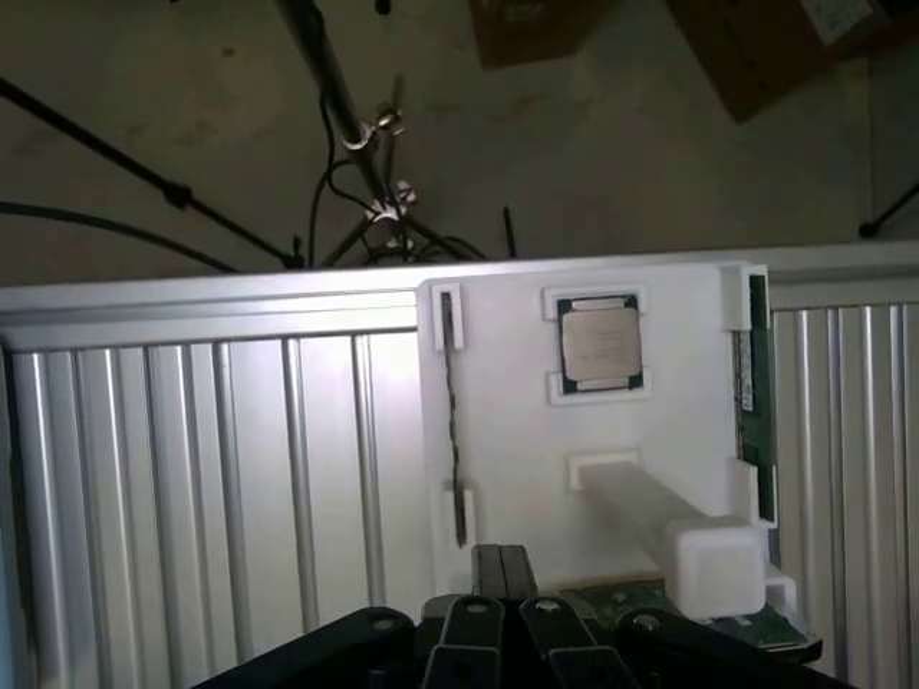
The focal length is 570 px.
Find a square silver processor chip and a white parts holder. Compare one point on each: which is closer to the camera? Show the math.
Square silver processor chip: pixel (600, 336), depth ≈ 30.8 cm
White parts holder: pixel (710, 559), depth ≈ 18.1 cm
Depths: 18.1 < 30.8
Closer: white parts holder
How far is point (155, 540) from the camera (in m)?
0.320
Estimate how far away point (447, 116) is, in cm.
116.5
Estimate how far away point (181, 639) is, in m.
0.322
